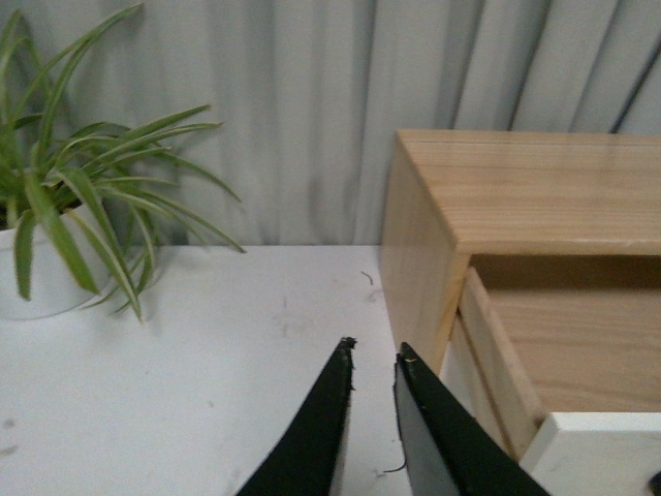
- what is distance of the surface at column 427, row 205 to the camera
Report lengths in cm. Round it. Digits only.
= 35
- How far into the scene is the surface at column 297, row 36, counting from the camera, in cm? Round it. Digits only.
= 47
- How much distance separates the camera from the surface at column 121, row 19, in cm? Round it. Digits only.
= 47
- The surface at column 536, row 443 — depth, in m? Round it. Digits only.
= 0.19
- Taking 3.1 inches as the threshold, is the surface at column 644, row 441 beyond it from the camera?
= yes
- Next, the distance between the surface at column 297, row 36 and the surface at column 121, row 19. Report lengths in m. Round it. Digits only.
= 0.20
